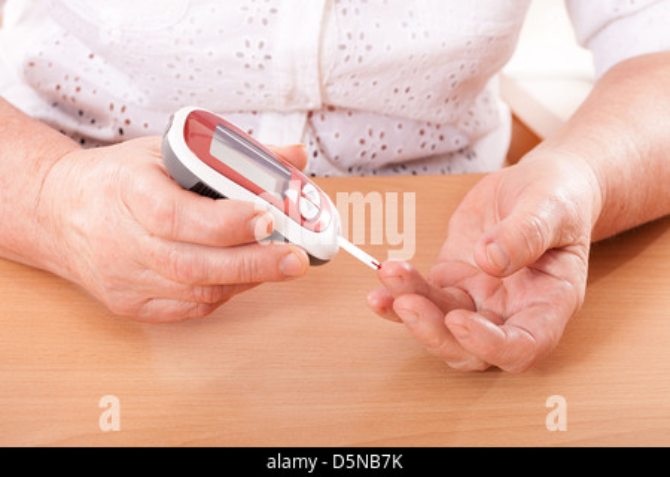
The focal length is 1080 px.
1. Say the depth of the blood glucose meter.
About 47.4cm
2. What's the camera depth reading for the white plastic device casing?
About 46.9cm
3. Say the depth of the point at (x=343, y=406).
About 45.9cm
